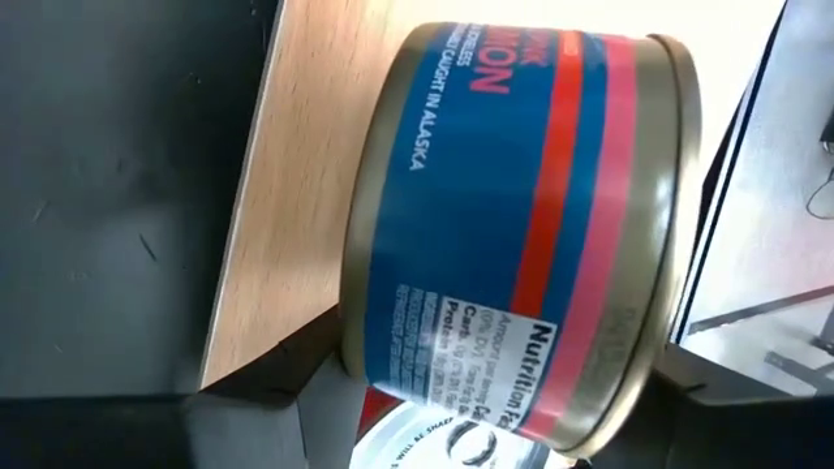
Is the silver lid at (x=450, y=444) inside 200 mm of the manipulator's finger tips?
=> Yes
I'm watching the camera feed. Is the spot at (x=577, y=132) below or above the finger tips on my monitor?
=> Above
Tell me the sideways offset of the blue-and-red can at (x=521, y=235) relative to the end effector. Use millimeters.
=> Right: 4 mm
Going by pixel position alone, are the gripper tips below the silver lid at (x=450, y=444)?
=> No
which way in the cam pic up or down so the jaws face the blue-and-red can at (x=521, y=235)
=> Up
